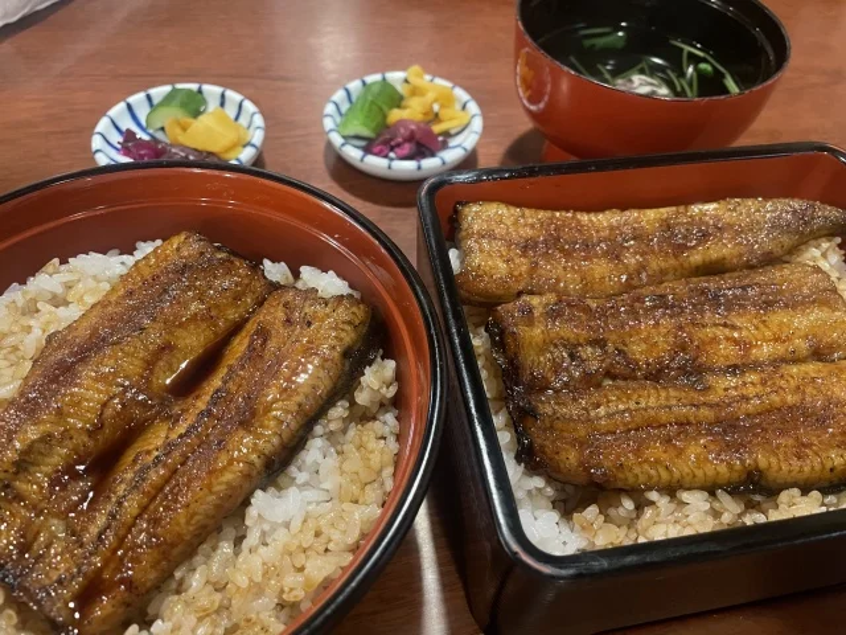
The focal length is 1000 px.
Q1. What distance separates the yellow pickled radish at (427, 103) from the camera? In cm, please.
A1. 51.9 centimetres

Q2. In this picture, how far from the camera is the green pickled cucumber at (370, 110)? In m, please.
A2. 0.508 metres

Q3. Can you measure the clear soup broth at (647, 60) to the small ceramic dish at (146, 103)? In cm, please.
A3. 25.4 centimetres

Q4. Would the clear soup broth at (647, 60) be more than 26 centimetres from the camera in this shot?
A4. yes

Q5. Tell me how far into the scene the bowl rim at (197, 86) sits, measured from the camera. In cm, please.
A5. 51.9 centimetres

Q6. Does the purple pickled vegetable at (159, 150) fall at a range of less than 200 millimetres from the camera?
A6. no

